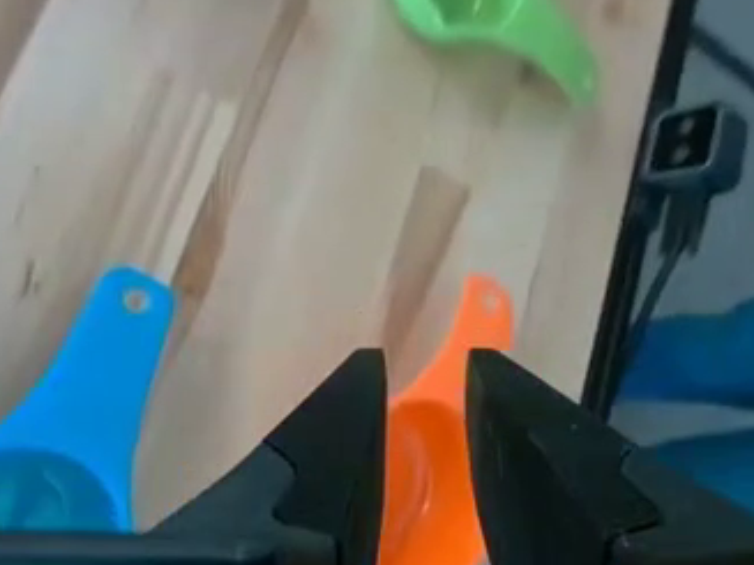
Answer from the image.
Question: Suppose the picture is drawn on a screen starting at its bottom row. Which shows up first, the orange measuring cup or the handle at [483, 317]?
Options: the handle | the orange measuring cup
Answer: the orange measuring cup

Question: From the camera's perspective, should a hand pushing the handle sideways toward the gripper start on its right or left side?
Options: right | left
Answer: right

